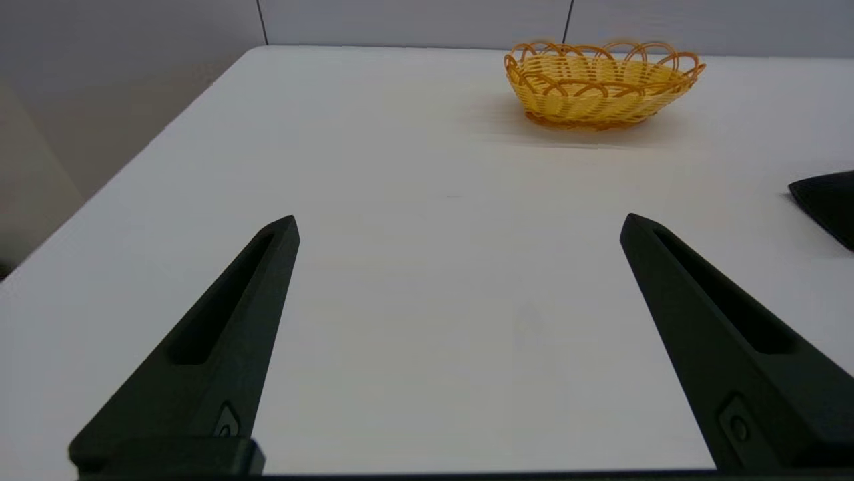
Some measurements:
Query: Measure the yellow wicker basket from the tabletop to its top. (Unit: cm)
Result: 5.0
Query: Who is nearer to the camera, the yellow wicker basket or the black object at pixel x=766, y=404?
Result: black object
